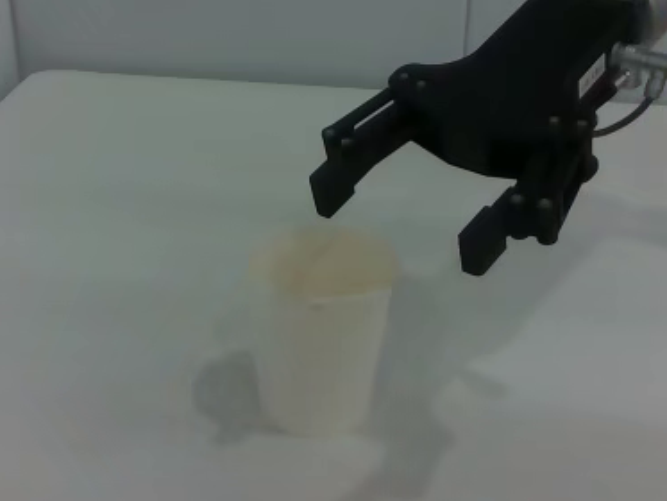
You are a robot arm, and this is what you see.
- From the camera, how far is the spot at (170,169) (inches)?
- 30.5 in.
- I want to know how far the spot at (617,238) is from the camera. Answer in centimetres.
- 71.1 cm.
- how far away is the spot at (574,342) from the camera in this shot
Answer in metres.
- 0.600 m.
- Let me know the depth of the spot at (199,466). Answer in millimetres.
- 490 mm.
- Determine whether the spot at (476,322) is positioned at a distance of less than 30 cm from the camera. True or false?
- False.
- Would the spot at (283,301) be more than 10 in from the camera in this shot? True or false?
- True.
